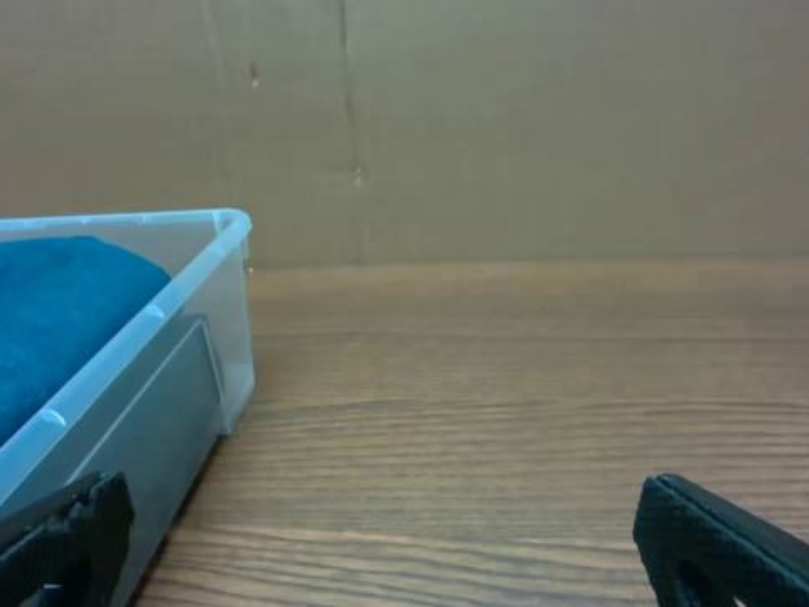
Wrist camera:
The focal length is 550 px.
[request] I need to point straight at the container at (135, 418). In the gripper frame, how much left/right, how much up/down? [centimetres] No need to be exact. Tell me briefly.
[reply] Go 12 cm to the left and 9 cm down.
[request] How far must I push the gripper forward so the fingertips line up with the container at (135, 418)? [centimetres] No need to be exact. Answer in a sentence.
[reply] To be level with the container at (135, 418), the gripper must still advance 15 cm.
